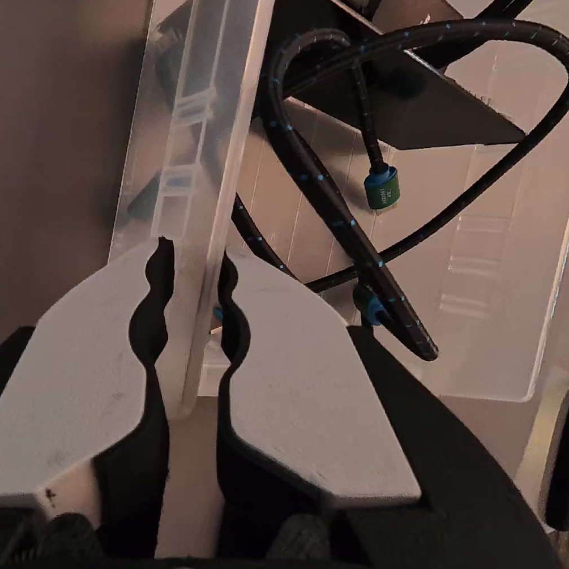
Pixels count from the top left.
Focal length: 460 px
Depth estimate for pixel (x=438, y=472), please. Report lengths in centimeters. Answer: about 7.3 centimeters
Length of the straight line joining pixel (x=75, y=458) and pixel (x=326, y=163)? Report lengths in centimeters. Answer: about 24.2 centimeters
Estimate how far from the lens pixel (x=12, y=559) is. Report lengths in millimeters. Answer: about 52 millimeters
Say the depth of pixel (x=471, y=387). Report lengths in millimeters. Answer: about 278 millimeters
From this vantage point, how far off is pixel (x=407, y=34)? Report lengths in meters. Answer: about 0.154 meters
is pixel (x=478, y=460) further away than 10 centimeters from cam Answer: nope
